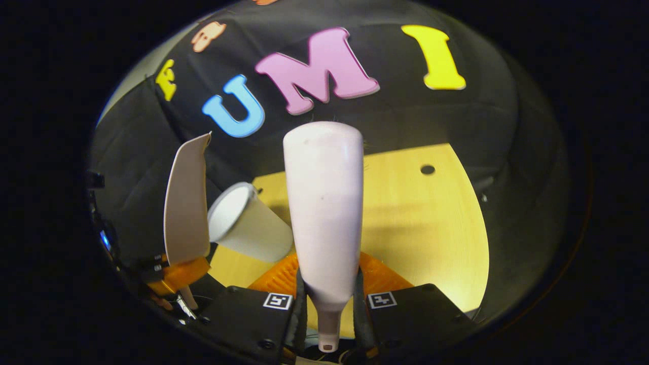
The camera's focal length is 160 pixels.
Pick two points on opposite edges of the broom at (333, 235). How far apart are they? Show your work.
Real size ~ 3.8 cm
Opposite edges: (293, 239), (361, 234)
Size in the image = sqrt((361 - 293)**2 + (239 - 234)**2) = 68 px
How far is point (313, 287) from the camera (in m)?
0.090
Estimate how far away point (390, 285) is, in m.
0.077
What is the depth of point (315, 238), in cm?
8.0
